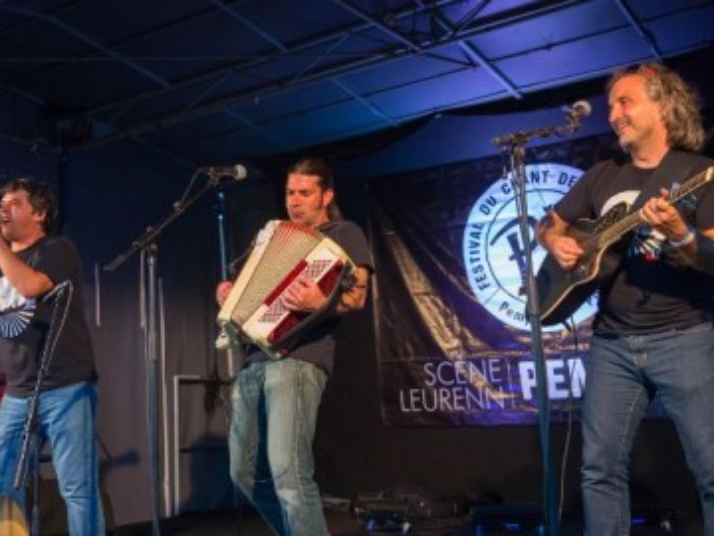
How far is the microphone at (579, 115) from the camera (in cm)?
306.8
